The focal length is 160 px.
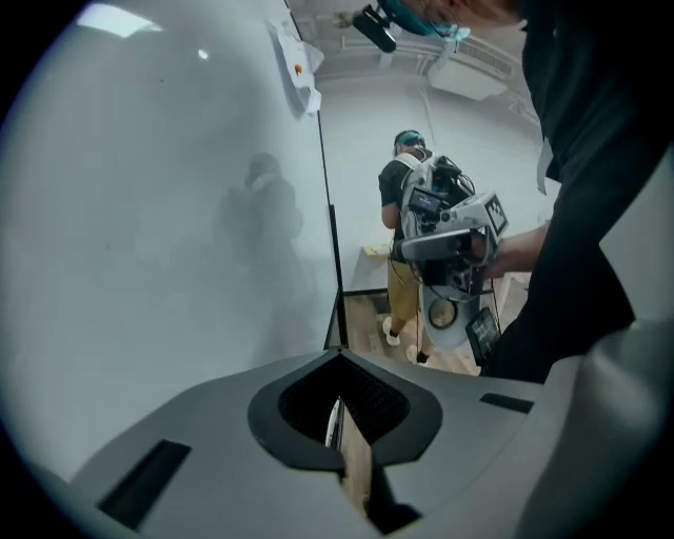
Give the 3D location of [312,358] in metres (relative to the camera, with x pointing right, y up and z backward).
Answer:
(-0.016, -0.056, -0.094)

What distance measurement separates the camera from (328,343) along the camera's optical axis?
35.5cm

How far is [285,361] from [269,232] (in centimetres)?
12.2

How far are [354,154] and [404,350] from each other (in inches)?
82.42

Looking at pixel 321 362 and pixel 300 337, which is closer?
pixel 321 362

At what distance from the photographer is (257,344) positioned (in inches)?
4.66

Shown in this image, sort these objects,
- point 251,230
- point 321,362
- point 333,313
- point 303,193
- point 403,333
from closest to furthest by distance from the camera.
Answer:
1. point 321,362
2. point 251,230
3. point 303,193
4. point 333,313
5. point 403,333

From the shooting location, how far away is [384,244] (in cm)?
185.6

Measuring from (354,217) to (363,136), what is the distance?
3.351 feet

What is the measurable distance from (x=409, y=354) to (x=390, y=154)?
209.9 cm

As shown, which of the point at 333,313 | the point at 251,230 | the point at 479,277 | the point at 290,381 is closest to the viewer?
the point at 290,381

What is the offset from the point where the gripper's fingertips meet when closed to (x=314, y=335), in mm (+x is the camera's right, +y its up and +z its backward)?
(-51, -64, -170)

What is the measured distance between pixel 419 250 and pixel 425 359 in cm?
114.3

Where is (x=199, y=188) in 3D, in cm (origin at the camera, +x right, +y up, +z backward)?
(-8.0, 4.8, -6.9)

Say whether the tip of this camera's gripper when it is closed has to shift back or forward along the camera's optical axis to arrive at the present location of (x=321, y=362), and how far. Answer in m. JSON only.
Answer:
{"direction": "back", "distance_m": 0.020}

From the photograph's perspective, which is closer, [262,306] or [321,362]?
[321,362]

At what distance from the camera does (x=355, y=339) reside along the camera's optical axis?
1.383 metres

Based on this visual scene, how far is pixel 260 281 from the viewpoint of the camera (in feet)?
0.440

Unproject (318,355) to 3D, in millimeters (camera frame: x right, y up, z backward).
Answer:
(-13, -55, -98)

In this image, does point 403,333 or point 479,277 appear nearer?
point 479,277

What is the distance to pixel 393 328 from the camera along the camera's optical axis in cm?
121.2

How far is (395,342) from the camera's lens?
1.181m

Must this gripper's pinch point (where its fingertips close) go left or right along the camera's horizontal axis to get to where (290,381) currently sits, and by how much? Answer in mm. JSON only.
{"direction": "left", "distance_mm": 31}

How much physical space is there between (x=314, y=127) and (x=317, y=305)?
19.07 inches

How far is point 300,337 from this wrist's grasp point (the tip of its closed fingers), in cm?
13.1

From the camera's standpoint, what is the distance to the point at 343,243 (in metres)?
1.928

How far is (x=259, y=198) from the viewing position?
5.25 inches
